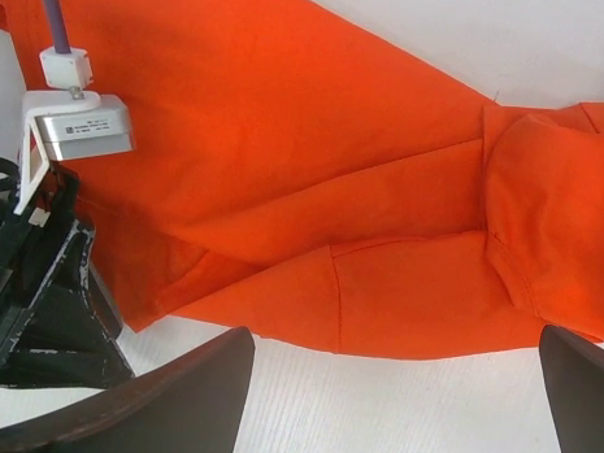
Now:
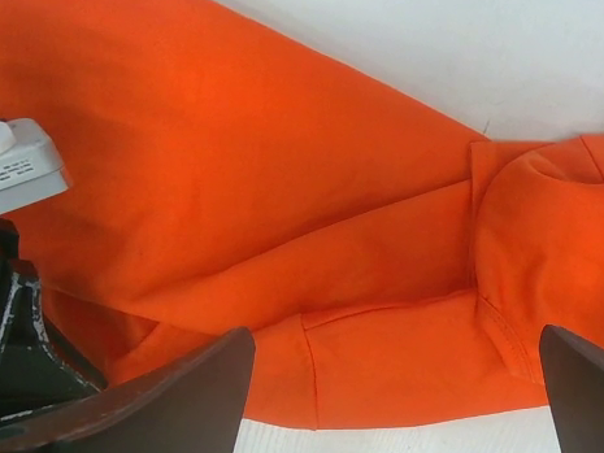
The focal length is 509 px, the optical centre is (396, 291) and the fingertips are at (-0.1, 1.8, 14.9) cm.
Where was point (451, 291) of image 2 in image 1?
[464, 230]
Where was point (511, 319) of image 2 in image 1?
[516, 254]
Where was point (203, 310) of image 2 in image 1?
[243, 240]
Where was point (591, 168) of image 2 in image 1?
[589, 128]
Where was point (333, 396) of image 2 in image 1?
[355, 321]
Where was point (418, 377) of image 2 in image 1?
[433, 306]
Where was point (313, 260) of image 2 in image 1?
[342, 198]
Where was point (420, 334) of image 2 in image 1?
[435, 265]
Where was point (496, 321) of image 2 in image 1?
[503, 256]
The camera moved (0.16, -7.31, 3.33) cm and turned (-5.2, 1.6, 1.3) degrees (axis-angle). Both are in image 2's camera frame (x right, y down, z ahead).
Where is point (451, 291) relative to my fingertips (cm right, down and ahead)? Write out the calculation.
In image 1: (464, 230)
Lens distortion: small
Without the rotation = (464, 230) rotated by (5.2, -1.6, -1.3) degrees = (449, 181)
Disparity in y = 181 - 291 = -110 px
Pixels from centre = 181 - 291 = -110 px
Depth = (focal length * move down - pixels from centre * move ahead) / disparity = (509 * (-7.31) - (-110) * 3.33) / (-110) = (-3720.79 - (-366.3)) / (-110) = -3354.49 / (-110) = 30.5 cm
Right of the camera = (x - centre x) * depth / focal length = (451 - 396) * 30.5 / 509 = 3.3 cm
Down from the camera = (y - centre y) * depth / focal length = (291 - 291) * 30.5 / 509 = 0.0 cm
Offset = (right, down, depth) - fingertips = (3.3, 0.0, 30.5) - (-0.1, 1.8, 14.9) = (3.4, -1.8, 15.6) cm
Between the fingers? no
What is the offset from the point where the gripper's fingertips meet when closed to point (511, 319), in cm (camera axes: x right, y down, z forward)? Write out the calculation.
In image 1: (516, 254)
Lens distortion: small
Without the rotation = (516, 254) rotated by (5.2, -1.6, -1.3) degrees = (501, 205)
Disparity in y = 205 - 319 = -114 px
Pixels from centre = 205 - 291 = -86 px
Depth = (focal length * move down - pixels from centre * move ahead) / disparity = (509 * (-7.31) - (-86) * 3.33) / (-114) = (-3720.79 - (-286.38)) / (-114) = -3434.41 / (-114) = 30.1 cm
Right of the camera = (x - centre x) * depth / focal length = (511 - 396) * 30.1 / 509 = 6.8 cm
Down from the camera = (y - centre y) * depth / focal length = (319 - 291) * 30.1 / 509 = 1.7 cm
Offset = (right, down, depth) - fingertips = (6.8, 1.7, 30.1) - (-0.1, 1.8, 14.9) = (6.9, -0.1, 15.2) cm
Between the fingers? no
